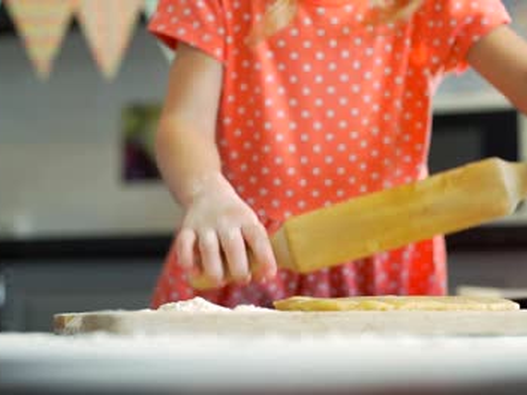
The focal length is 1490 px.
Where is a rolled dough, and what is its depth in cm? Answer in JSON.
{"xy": [397, 302], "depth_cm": 131.5}
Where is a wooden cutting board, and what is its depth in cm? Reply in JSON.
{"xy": [351, 322], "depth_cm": 121.9}
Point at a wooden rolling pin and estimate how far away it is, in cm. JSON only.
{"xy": [400, 216], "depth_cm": 141.4}
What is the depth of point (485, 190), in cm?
139.6
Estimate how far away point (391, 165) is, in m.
1.867
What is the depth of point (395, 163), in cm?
187.0
